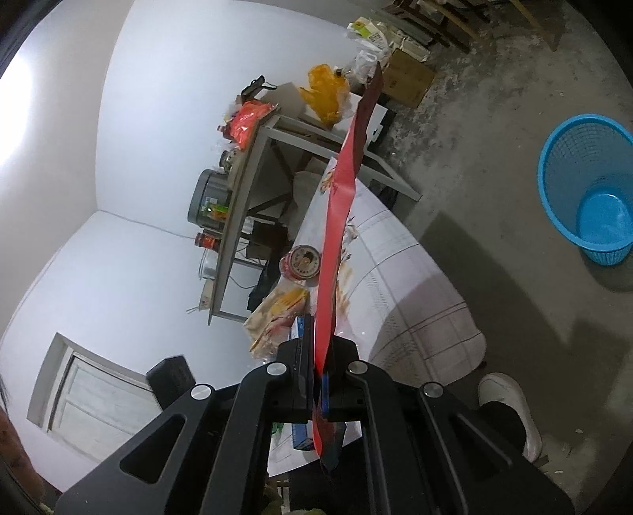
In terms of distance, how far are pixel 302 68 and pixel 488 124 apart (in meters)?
1.60

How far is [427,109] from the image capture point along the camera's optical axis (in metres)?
0.99

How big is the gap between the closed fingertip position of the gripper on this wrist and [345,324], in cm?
16.5

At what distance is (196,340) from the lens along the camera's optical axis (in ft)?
5.87

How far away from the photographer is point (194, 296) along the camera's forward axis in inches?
80.97

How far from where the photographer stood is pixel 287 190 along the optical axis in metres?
1.90

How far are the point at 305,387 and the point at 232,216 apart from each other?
0.96 m

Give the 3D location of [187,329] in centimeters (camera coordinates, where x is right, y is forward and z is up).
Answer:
(-107.3, 182.1, -58.0)

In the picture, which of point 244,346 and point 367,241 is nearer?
point 367,241

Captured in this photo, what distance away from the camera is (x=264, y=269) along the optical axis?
58.61 inches

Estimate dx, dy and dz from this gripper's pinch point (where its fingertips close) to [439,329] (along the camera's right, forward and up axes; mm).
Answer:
(102, 47, -19)

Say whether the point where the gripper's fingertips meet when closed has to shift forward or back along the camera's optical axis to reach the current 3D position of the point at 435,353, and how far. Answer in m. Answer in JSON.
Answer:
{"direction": "forward", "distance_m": 0.035}

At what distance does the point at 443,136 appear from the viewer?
2.812 ft

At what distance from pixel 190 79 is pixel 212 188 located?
1.48 m

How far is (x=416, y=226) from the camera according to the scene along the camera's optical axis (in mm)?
943

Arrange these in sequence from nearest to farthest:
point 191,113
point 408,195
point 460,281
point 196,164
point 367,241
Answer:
point 367,241 < point 460,281 < point 408,195 < point 191,113 < point 196,164

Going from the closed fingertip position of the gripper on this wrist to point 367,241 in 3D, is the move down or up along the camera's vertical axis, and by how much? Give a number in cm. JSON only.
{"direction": "up", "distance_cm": 6.2}

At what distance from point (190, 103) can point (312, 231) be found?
1.99 meters

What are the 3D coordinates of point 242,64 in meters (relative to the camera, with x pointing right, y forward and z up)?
(-0.587, 1.452, 1.619)

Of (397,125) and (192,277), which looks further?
(192,277)

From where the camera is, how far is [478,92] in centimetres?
64.0

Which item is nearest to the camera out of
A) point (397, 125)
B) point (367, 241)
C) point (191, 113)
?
point (367, 241)

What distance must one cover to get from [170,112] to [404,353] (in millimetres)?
2442

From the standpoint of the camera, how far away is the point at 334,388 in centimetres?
7.6

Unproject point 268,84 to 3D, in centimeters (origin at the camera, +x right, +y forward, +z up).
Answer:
(-34.2, 146.5, 134.3)

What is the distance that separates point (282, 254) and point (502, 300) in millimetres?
1169
